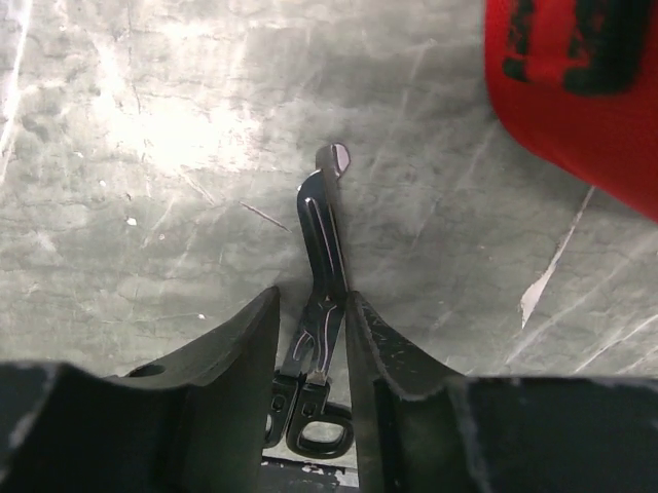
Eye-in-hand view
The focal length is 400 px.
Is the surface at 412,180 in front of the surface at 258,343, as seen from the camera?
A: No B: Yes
A
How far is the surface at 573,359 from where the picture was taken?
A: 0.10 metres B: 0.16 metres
B
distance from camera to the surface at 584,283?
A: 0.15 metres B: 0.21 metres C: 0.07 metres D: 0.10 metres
A
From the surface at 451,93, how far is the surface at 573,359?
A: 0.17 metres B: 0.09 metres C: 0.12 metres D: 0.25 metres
C
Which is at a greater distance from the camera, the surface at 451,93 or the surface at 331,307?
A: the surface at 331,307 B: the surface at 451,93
A
